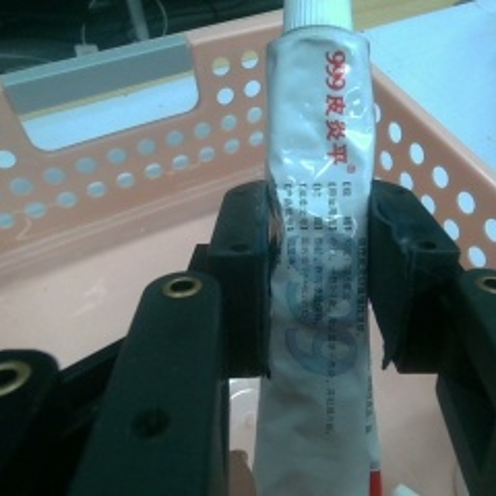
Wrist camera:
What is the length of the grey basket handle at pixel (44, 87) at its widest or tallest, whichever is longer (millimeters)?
About 77 millimeters
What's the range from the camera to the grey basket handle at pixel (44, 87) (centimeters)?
About 18.5 centimeters
